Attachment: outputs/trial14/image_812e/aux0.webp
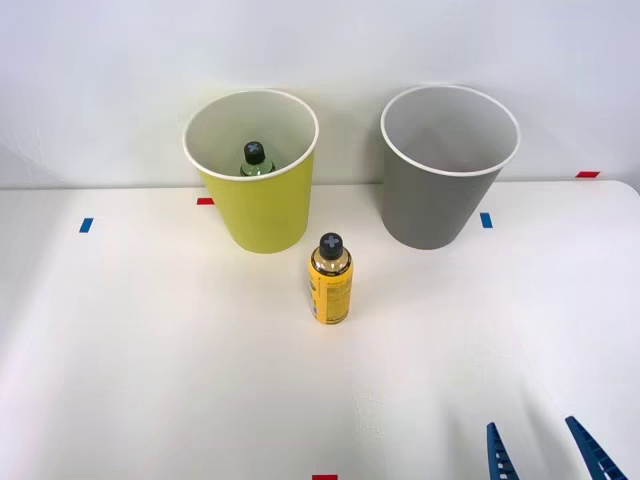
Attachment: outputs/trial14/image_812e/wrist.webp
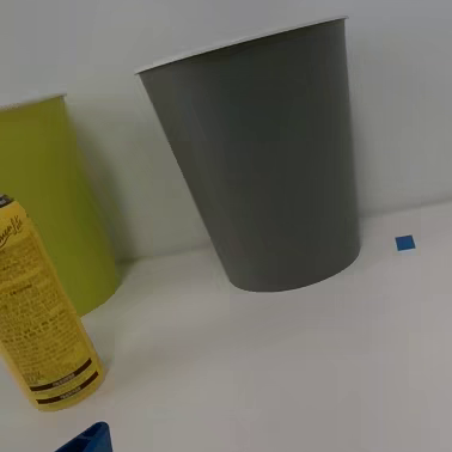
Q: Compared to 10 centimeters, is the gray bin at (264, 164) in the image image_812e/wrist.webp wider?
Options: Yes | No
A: Yes
